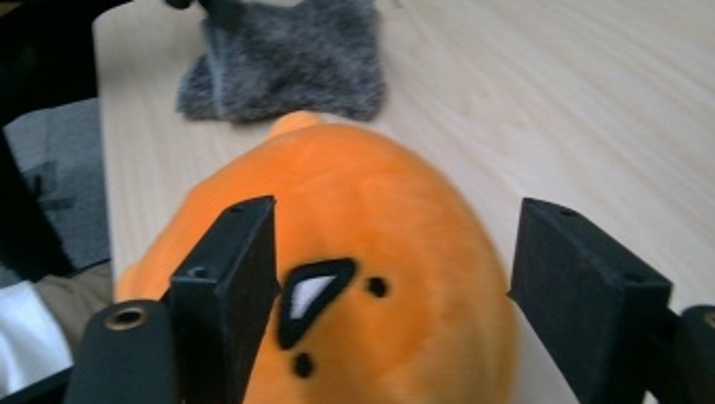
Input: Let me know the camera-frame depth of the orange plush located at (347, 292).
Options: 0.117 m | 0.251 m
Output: 0.117 m
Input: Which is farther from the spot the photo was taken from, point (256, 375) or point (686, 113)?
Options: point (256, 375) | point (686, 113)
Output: point (686, 113)
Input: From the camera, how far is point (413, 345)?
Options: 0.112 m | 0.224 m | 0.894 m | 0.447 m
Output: 0.112 m
